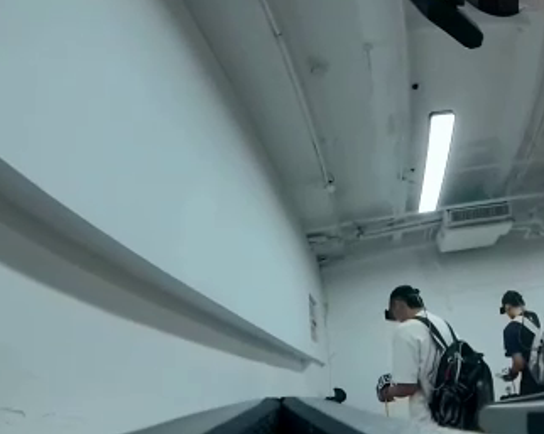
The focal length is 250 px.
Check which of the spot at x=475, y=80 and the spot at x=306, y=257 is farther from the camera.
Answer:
the spot at x=306, y=257
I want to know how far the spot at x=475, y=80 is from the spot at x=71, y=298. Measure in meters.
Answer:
approx. 3.20 m
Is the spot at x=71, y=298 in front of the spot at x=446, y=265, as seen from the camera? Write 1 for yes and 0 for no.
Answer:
1
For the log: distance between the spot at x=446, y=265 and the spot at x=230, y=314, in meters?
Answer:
approx. 3.36 m
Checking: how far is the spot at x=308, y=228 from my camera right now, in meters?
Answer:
approx. 3.25 m
